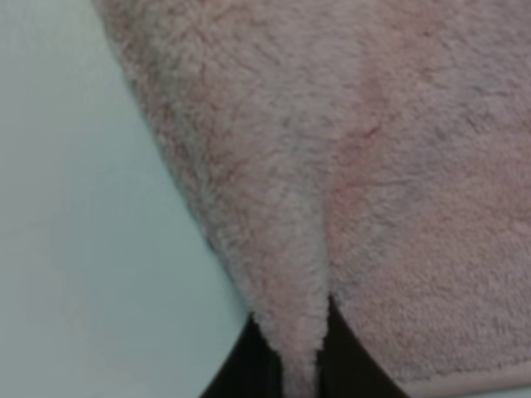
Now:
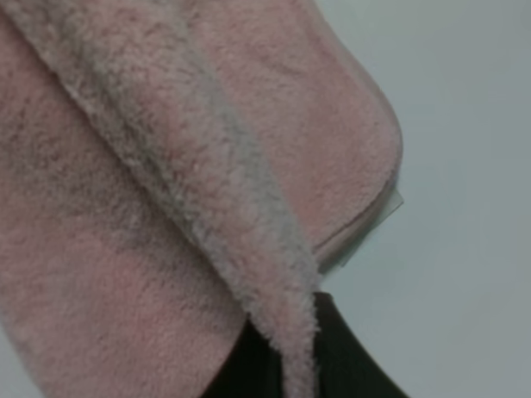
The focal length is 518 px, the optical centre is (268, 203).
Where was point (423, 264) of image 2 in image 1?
out of view
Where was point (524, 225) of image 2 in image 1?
out of view
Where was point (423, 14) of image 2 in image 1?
out of view
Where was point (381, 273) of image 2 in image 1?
out of view
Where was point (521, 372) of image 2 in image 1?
out of view
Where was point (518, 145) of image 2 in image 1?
out of view
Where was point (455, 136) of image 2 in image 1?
out of view
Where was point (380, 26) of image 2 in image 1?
out of view
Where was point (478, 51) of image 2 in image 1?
out of view
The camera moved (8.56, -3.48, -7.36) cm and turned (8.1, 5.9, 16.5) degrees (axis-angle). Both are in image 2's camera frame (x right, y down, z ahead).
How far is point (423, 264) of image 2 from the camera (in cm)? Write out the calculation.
In image 1: out of view, so can't triangulate
Depth by eye ≈ 21.8 cm
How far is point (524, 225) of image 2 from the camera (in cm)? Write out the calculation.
In image 1: out of view, so can't triangulate
Depth by eye ≈ 23.0 cm
